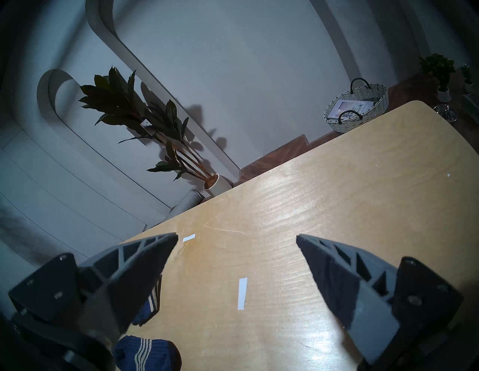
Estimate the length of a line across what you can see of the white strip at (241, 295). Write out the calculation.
Real size ≈ 4.3 cm
Opposite edges: (240, 309), (243, 278)
Size in the image = √((243 - 240)² + (309 - 278)²) = 31 px
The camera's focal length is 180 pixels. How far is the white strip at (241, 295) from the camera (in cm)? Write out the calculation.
Distance from the camera = focal length × real size / size in the image = 180 × 4.3 / 31 = 25.0 cm
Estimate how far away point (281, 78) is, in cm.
129.8
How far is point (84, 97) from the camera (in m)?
1.09
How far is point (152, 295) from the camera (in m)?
0.35
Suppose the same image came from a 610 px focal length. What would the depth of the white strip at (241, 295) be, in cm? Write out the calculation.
Distance from the camera = focal length × real size / size in the image = 610 × 4.3 / 31 = 84.6 cm
